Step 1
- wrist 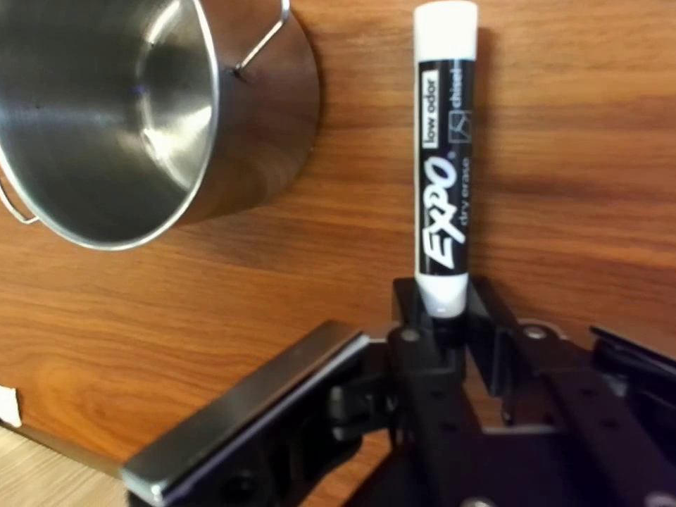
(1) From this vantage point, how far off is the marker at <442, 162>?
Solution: The marker at <442, 162> appears at a camera distance of 14.4cm.
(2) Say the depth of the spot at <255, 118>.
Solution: The spot at <255, 118> sits 15.8cm from the camera.
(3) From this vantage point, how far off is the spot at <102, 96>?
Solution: Looking through the camera, the spot at <102, 96> is about 21.6cm away.
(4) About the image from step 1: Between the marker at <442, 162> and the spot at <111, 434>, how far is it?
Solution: The distance separating the spot at <111, 434> and the marker at <442, 162> is roughly 25.3cm.
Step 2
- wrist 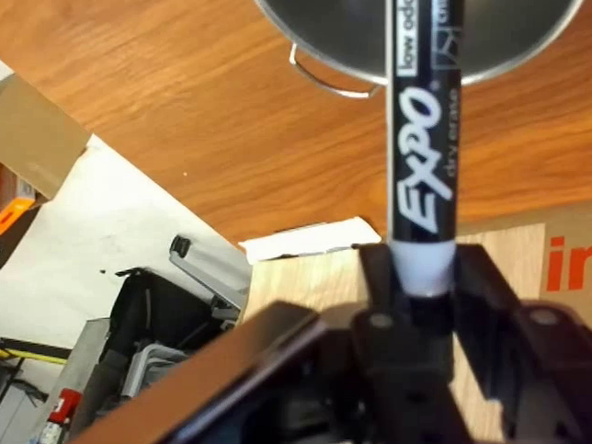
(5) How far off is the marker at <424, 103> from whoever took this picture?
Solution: The marker at <424, 103> sits 14.3cm from the camera.
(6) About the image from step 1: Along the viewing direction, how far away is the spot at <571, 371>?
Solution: The z-distance from the camera to the spot at <571, 371> is 10.2cm.
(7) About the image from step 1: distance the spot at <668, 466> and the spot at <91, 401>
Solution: The real-world distance between the spot at <668, 466> and the spot at <91, 401> is approximately 29.7cm.
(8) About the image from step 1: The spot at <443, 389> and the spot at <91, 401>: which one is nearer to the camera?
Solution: Of the spot at <91, 401> and the spot at <443, 389>, the one nearer the lens is the spot at <443, 389>.
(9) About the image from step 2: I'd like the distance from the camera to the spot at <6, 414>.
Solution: From where the picture was taken, the spot at <6, 414> is about 437.9cm away.
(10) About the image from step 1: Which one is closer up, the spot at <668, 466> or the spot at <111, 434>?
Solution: Of the spot at <668, 466> and the spot at <111, 434>, the camera is closer to the spot at <668, 466>.
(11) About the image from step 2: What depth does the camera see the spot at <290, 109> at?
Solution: The spot at <290, 109> has a depth from the camera of 35.8cm.
